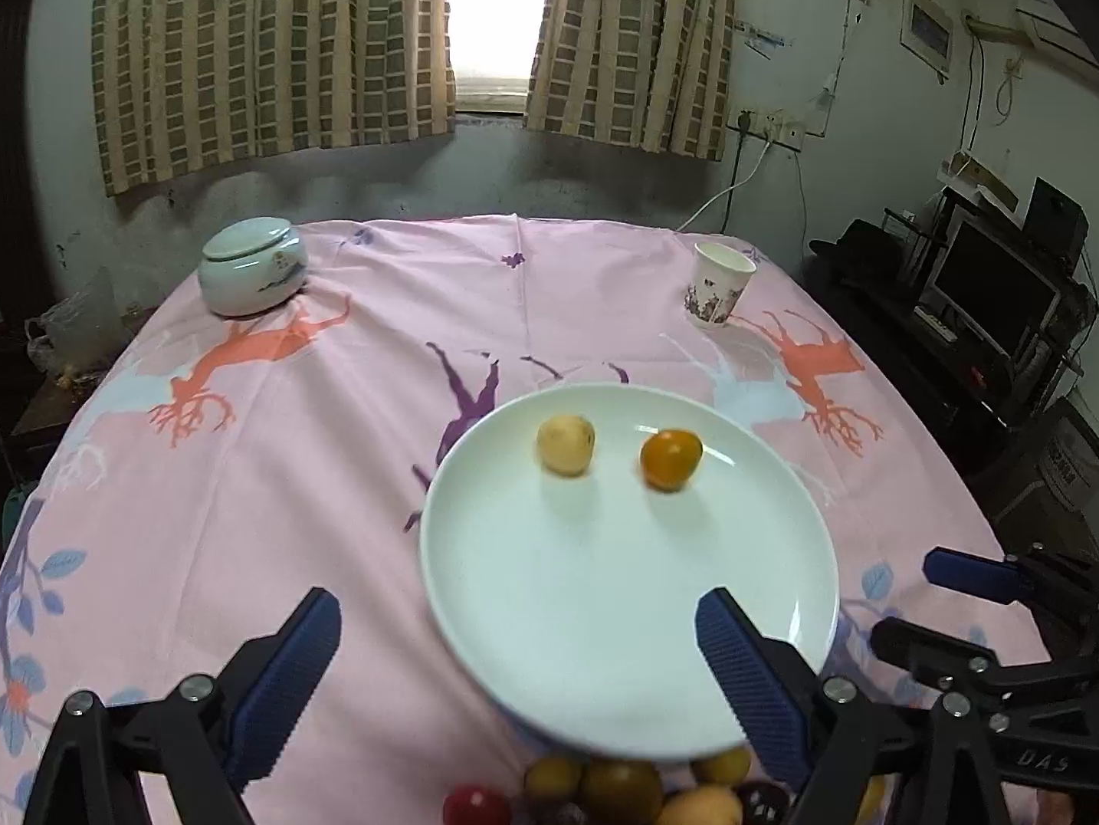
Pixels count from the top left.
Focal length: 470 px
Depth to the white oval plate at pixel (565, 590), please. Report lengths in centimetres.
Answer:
25.8 cm from the camera.
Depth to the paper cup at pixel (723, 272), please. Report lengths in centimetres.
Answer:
42.4 cm from the camera.
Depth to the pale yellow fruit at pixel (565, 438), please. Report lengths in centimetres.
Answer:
30.2 cm from the camera.
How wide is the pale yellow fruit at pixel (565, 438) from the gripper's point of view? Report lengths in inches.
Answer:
I'd say 1.5 in.
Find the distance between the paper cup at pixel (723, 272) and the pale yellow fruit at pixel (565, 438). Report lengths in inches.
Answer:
They're about 11.1 in apart.
